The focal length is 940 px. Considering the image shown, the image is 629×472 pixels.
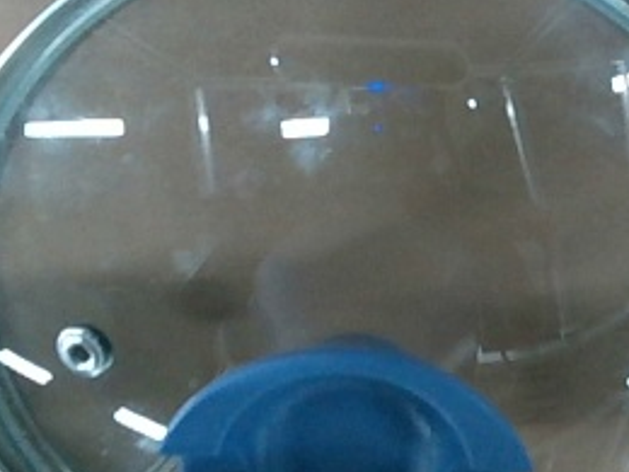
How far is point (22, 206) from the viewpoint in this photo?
7.56 inches

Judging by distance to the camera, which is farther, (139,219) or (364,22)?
(139,219)

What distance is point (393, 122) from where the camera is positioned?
17.7 centimetres

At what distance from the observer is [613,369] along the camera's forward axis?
7.83 inches

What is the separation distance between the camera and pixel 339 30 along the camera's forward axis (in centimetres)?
17.0

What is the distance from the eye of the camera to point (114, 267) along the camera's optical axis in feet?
0.65

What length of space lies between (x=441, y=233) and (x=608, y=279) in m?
0.04

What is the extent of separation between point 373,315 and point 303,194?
0.03 meters

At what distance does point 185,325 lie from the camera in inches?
7.96

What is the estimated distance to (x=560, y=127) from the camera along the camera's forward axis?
175 mm

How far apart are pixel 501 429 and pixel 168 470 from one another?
0.10 m

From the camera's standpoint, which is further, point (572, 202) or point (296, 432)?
point (572, 202)

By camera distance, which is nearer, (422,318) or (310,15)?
(310,15)

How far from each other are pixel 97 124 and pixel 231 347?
55mm

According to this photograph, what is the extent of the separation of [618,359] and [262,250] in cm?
7.9

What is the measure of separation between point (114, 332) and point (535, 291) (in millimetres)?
89

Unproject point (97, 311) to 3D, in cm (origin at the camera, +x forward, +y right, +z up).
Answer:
(20.2, -4.5, -1.5)

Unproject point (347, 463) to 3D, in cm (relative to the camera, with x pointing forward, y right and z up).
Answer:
(15.5, 0.6, -3.6)

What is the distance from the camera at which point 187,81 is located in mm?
177

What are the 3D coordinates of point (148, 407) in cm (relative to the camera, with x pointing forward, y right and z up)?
(21.3, -3.6, -3.7)

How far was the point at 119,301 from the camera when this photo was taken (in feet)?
0.66
